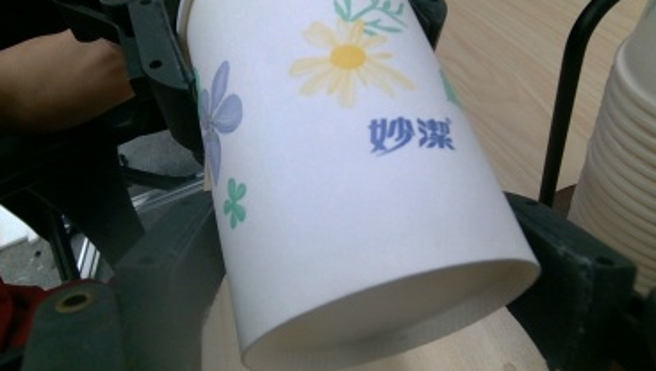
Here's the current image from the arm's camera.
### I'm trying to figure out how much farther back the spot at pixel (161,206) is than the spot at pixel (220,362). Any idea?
roughly 106.6 cm

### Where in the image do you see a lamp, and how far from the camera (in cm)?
not in this picture

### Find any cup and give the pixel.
(343,182)

